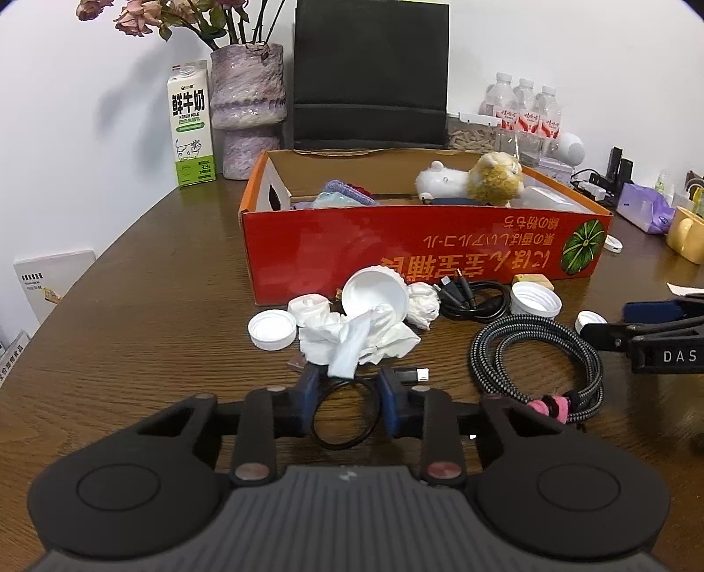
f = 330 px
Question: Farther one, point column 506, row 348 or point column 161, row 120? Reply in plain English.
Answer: I'd go with point column 161, row 120.

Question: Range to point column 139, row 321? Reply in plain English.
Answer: That's 21.8 cm.

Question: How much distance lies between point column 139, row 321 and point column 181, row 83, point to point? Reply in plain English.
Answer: Roughly 46.0 cm.

